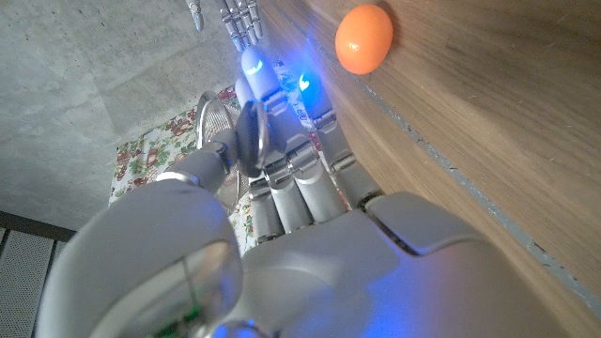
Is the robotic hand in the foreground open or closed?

It looks open, with nothing clearly held.

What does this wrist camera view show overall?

A silver-grey robotic hand with jointed fingers reaches over a wooden surface, with blue light shining on parts of it. A smooth, rounded orange object rests on the wood near the fingertips. Beyond the hand are a floral-patterned cloth, a round metallic mesh item, a plain grey surface and the fingers of what looks like another robotic hand.

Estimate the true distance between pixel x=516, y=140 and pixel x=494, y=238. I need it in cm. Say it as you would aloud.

Fourteen centimetres.

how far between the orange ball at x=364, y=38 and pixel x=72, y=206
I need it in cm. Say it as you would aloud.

One hundred fifty-eight centimetres.

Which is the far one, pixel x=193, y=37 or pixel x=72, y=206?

Pixel x=72, y=206.

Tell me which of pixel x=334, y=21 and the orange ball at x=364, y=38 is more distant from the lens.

Pixel x=334, y=21.

